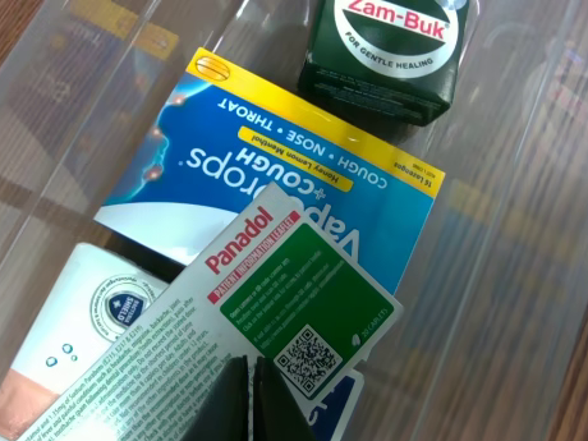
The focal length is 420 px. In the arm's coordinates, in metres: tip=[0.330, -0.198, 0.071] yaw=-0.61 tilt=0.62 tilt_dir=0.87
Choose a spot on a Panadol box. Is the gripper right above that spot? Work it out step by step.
Panadol box: pixel (285, 288)
Spot straight below the gripper: (240, 341)
Gap right in the image ≈ 0.010 m
Gap up in the image ≈ 0.020 m
Image right, in the arm's axes = (cos(yaw), sin(yaw)) = (cos(-0.61), sin(-0.61)) = (0.820, -0.573)
Image up, in the arm's axes = (-sin(yaw), cos(yaw)) = (0.573, 0.820)
Move = gap right · image right + gap up · image up = 0.010 · (0.820, -0.573) + 0.020 · (0.573, 0.820) = (0.020, 0.011) m
New position = tip + move = (0.330, -0.198) + (0.020, 0.011) = (0.350, -0.187) m
Distance to move = √(0.020² + 0.011²) = 0.023 m
Lined up (within 0.02 m)? 0.023 ≥ 0.02, so no
